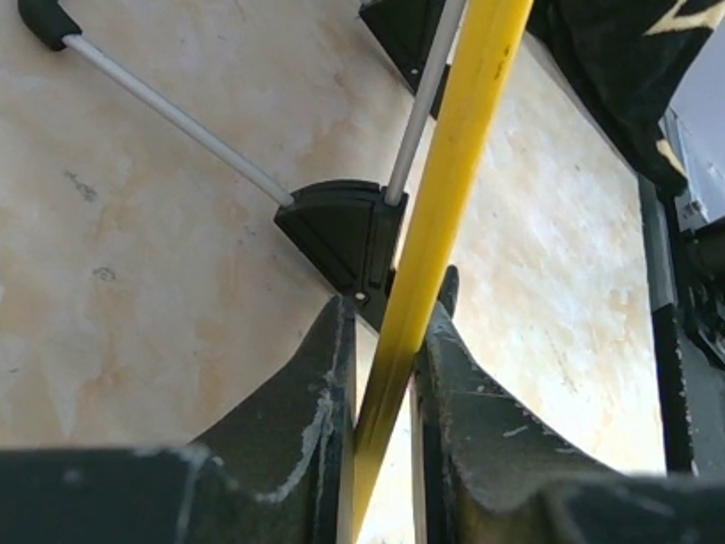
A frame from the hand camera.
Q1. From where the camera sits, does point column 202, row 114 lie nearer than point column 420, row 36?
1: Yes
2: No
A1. 1

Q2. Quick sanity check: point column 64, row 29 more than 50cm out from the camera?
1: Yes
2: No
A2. 2

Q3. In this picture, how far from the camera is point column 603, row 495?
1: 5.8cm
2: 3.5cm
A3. 2

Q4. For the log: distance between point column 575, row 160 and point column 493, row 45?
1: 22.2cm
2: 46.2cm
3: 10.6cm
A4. 2

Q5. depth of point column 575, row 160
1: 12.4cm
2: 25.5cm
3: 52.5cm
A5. 3

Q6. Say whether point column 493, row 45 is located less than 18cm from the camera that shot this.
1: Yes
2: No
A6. 1

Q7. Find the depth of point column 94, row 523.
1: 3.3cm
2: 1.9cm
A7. 1

